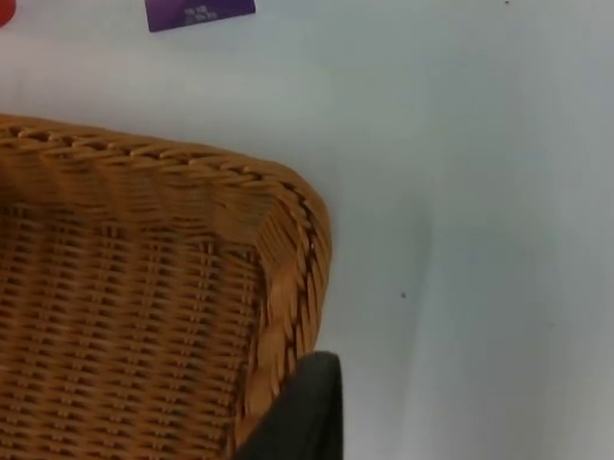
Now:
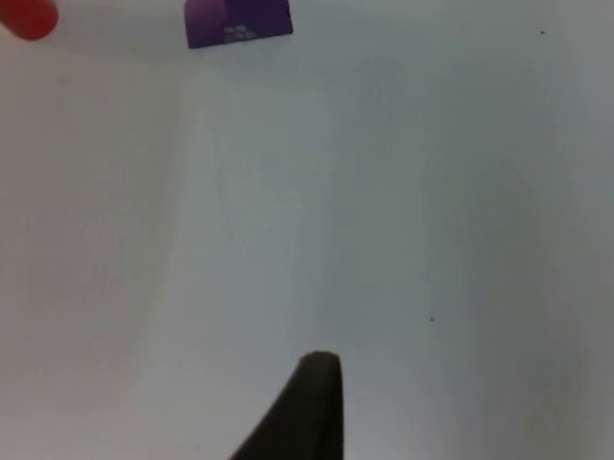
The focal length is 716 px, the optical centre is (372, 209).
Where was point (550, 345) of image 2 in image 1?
[522, 314]
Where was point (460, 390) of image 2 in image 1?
[434, 361]
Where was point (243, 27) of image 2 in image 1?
[204, 8]
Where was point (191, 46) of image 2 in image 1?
[152, 29]
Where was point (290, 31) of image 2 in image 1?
[252, 10]
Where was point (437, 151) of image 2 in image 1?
[405, 126]
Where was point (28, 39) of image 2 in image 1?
out of view
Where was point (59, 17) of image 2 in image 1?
[17, 5]
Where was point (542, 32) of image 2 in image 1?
[505, 3]
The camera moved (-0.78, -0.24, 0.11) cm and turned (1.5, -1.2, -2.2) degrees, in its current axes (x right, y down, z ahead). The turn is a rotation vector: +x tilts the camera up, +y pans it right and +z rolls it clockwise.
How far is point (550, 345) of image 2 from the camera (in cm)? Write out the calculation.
Match in image 1: (522, 314)
Lens distortion: small
With the camera's turn undone = (522, 314) rotated by (-1.5, 1.2, 2.2) degrees = (534, 340)
Parallax in x = 534 − 550 = -16 px
Pixels from centre = 534 − 372 = 162 px
Depth = (focal length × move right − pixels from centre × move ahead) ÷ parallax = (716 × (-0.78) − 162 × 0.11) ÷ (-16) = (-558.48 − 17.82) ÷ (-16) = -576.3 ÷ (-16) = 36.0 cm
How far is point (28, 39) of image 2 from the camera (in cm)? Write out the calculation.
Match in image 1: out of view, so can't triangulate
Depth ≈ 40.6 cm
